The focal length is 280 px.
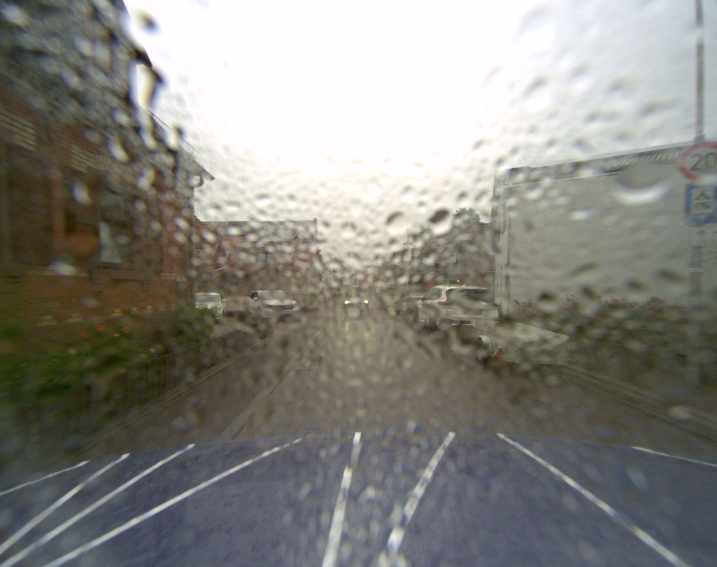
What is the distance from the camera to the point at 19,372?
10.3 feet

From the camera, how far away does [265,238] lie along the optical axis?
25089 mm

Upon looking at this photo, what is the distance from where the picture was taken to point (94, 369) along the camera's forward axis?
3.49 metres

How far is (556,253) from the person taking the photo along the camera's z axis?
10122 mm

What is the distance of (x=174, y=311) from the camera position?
678 cm

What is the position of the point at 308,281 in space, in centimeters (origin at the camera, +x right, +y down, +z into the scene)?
(-413, -13, 2314)

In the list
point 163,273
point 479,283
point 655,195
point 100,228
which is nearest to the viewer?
point 100,228

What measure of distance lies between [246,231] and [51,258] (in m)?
23.3

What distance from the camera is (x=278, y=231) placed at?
85.6ft

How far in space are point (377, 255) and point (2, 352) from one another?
239ft

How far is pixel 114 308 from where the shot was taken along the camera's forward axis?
5108 mm

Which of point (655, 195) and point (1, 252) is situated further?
point (655, 195)

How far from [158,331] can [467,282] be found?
23500 millimetres

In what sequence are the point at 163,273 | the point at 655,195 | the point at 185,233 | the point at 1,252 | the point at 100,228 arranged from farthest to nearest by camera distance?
the point at 655,195 → the point at 185,233 → the point at 163,273 → the point at 100,228 → the point at 1,252

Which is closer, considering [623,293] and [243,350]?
[243,350]

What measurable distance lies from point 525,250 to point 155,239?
11587 mm

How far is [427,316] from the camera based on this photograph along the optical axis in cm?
974

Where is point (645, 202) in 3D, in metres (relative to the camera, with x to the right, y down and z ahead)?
(9.37, -2.63, 9.19)

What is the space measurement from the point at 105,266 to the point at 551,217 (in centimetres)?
1290

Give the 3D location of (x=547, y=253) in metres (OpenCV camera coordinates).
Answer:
(6.91, -1.09, 10.22)

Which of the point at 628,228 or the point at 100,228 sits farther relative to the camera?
the point at 628,228

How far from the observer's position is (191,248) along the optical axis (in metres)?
7.30

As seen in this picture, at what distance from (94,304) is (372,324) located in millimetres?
9454
